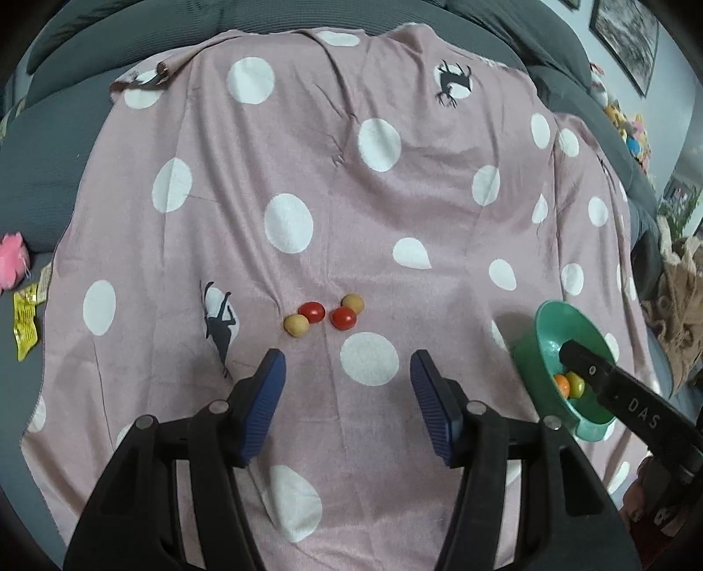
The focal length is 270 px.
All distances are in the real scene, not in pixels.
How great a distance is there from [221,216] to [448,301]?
1.026 ft

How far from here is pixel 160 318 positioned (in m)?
0.245

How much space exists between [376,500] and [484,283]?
0.379 m

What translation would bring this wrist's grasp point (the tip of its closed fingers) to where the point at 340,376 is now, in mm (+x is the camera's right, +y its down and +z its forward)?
(-12, 61, 147)

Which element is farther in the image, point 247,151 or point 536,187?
point 536,187

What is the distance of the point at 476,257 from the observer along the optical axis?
1.480 feet

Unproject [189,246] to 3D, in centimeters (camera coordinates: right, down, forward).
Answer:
(-18.4, -4.7, 26.4)

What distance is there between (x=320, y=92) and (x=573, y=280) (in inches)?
23.14

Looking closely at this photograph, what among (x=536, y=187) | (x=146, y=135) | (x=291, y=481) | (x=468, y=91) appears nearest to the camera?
(x=291, y=481)

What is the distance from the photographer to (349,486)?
0.614 feet

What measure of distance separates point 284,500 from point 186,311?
217 millimetres

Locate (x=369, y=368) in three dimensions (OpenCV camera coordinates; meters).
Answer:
(0.019, 0.090, 0.290)

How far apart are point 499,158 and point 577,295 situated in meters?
0.342

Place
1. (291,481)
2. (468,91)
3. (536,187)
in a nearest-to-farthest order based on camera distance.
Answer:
1. (291,481)
2. (468,91)
3. (536,187)

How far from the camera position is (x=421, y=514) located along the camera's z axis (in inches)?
6.28

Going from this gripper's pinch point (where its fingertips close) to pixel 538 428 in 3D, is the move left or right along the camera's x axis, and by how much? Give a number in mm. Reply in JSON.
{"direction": "right", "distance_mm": 61}

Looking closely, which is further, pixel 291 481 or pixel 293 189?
pixel 293 189

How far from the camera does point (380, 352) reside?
0.307 metres

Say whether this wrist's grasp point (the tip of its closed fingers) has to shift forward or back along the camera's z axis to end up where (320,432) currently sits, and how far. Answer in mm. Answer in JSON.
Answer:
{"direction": "forward", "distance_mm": 98}

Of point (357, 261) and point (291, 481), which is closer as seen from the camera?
point (291, 481)

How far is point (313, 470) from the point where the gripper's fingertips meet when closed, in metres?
0.144

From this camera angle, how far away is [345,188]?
34.6cm

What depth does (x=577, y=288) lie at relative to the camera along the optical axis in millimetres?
432

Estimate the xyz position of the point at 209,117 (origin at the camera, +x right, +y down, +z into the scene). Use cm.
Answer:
(-17.1, -20.4, 24.2)

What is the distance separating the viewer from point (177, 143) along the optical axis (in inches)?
9.84

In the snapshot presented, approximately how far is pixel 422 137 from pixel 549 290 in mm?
403

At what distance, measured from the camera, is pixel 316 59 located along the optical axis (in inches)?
9.79
